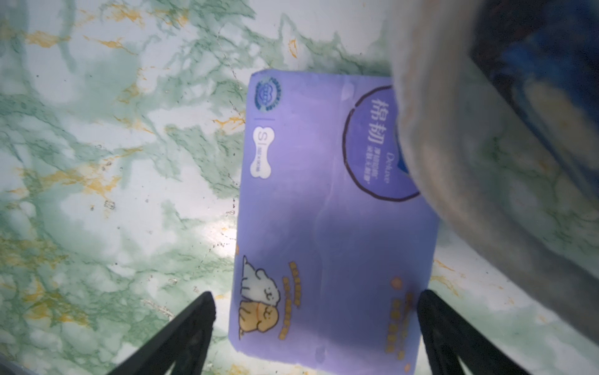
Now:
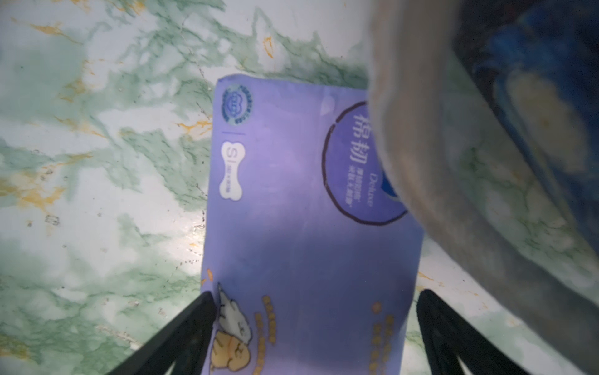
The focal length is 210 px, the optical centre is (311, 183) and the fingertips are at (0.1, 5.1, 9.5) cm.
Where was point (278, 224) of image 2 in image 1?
[302, 199]
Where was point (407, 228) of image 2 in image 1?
[423, 207]
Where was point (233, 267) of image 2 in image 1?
[261, 240]
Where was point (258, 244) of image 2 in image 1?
[284, 217]
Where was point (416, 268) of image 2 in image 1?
[433, 249]
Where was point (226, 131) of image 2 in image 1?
[258, 118]
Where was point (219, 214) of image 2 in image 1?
[250, 191]
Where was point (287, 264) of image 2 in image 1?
[311, 235]
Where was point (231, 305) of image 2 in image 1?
[255, 275]
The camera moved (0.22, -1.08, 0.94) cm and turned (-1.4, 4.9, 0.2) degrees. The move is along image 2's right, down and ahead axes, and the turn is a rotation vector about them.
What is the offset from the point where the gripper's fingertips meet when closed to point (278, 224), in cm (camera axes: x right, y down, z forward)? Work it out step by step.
Same point in image 1: (302, 199)
Lens distortion: small
Without the rotation = (302, 199) rotated by (1.4, -4.9, -0.2) degrees = (284, 194)
Shift in y = 194 − 224 = -30 px
Pixels from centre = 194 − 183 = 11 px
Depth = (focal length × move down − pixels from centre × move ahead) / shift = (210 × (-1.08) − 11 × 0.94) / (-30) = (-226.8 − 10.34) / (-30) = -237.14 / (-30) = 7.9 cm
Right of the camera = (x − centre x) × depth / focal length = (278 − 311) × 7.9 / 210 = -1.2 cm
Down from the camera = (y − centre y) × depth / focal length = (224 − 183) × 7.9 / 210 = 1.5 cm
Offset = (right, down, depth) − fingertips = (-1.2, 1.5, 7.9) − (0.1, 5.1, 9.5) = (-1.3, -3.6, -1.6) cm
Between the fingers? no
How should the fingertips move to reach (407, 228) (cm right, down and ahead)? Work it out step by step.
Same point in image 1: (423, 207)
Lens distortion: small
Without the rotation = (423, 207) rotated by (1.4, -4.9, -0.2) degrees = (401, 201)
Shift in y = 201 − 228 = -27 px
Pixels from centre = 201 − 183 = 18 px
Depth = (focal length × move down − pixels from centre × move ahead) / shift = (210 × (-1.08) − 18 × 0.94) / (-27) = (-226.8 − 16.92) / (-27) = -243.72 / (-27) = 9.0 cm
Right of the camera ≈ 4.2 cm
Down from the camera ≈ 1.8 cm
Offset = (right, down, depth) − fingertips = (4.2, 1.8, 9.0) − (0.1, 5.1, 9.5) = (4.1, -3.3, -0.5) cm
Between the fingers? no
